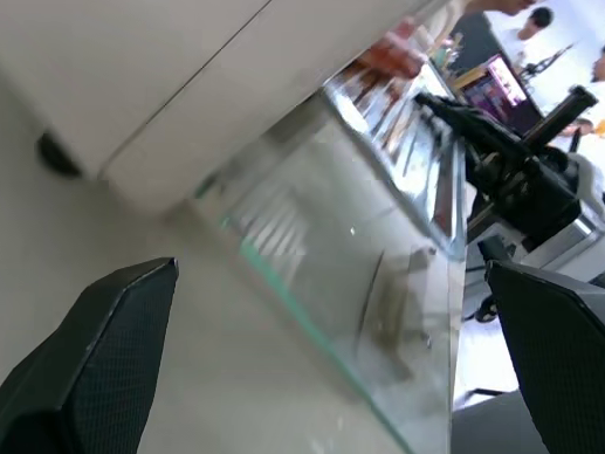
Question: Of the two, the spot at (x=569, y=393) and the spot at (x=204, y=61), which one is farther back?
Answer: spot at (x=204, y=61)

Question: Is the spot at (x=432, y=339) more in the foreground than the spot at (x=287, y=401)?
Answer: nope

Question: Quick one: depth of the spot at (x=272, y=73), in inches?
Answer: 4.3

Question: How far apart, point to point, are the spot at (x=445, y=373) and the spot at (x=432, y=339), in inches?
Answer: 0.9

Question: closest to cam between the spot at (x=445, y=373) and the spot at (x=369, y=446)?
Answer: spot at (x=369, y=446)

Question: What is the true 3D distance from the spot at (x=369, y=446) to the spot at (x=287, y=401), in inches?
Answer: 2.1

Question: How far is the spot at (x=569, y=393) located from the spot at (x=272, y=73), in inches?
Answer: 3.5

